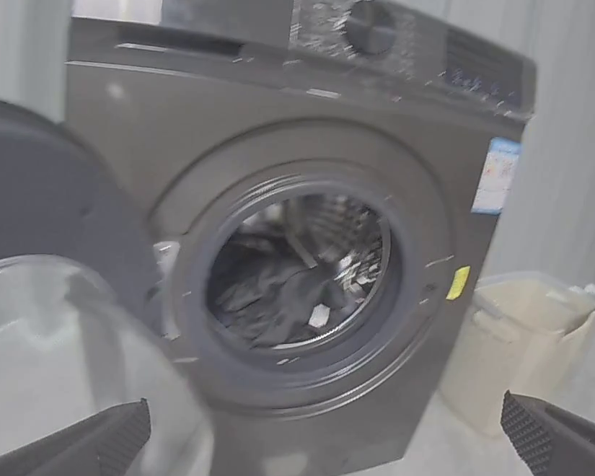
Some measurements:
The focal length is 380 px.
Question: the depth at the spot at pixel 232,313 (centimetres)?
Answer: ~63.3 cm.

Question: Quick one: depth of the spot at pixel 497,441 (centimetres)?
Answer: ~82.1 cm.

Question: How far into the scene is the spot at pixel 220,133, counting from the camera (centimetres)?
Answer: ~36.7 cm.

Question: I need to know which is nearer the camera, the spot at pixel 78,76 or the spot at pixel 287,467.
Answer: The spot at pixel 78,76.

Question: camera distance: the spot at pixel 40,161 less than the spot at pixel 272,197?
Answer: Yes.

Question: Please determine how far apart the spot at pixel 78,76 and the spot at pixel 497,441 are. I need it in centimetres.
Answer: ~111.3 cm.

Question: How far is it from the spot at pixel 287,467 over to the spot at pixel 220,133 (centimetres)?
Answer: ~59.2 cm.

